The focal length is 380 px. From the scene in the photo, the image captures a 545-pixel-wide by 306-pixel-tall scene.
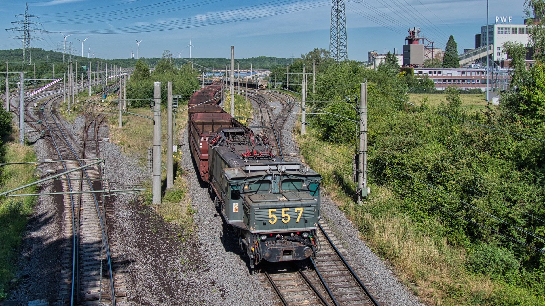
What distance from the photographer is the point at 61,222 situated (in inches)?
608

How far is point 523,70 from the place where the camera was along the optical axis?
2462 centimetres

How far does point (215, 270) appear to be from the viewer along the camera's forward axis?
38.9 ft

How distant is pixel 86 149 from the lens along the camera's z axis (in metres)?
26.7

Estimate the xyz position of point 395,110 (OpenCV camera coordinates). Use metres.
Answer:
(9.97, -3.48, 30.50)

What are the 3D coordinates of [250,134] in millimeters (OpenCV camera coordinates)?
(-1023, -854, 17297)

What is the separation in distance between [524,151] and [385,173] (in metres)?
6.16

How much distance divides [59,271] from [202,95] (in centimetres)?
2927

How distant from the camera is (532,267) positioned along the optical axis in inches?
478

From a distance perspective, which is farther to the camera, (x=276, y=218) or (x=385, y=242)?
(x=385, y=242)

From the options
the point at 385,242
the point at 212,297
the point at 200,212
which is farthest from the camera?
the point at 200,212

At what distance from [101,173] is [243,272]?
41.5ft

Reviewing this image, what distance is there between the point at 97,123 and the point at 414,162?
29.7 m

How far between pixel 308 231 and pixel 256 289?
7.26 ft

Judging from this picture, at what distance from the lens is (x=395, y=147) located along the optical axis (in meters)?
19.5

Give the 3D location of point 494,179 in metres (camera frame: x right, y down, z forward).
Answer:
(8.72, 1.03, 14.80)

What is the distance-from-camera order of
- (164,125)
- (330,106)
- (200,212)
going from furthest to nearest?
(164,125), (330,106), (200,212)

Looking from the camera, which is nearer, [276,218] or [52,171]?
[276,218]

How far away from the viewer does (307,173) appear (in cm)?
1173

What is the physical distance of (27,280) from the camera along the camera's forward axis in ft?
37.2

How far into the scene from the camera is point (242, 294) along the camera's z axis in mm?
10578

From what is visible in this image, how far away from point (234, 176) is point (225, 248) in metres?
3.47

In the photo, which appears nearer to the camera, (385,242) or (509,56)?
(385,242)
